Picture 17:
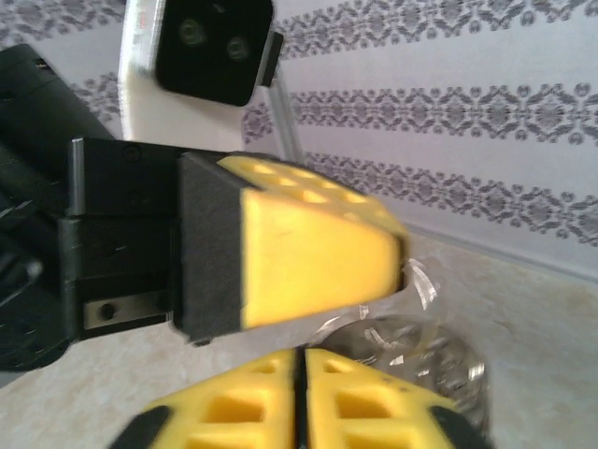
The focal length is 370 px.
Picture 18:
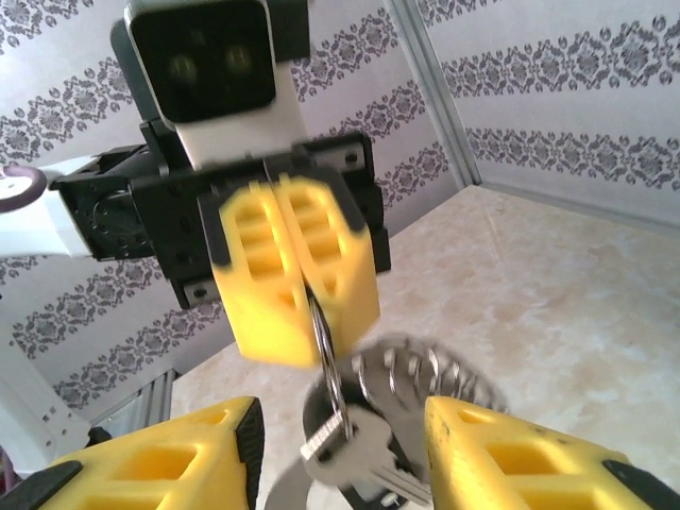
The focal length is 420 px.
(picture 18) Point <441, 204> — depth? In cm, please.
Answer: 84.7 cm
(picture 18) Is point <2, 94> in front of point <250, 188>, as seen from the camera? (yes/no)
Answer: no
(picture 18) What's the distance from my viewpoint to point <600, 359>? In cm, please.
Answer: 41.0 cm
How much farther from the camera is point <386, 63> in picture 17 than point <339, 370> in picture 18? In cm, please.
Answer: 45.3 cm
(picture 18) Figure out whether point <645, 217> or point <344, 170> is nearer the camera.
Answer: point <344, 170>
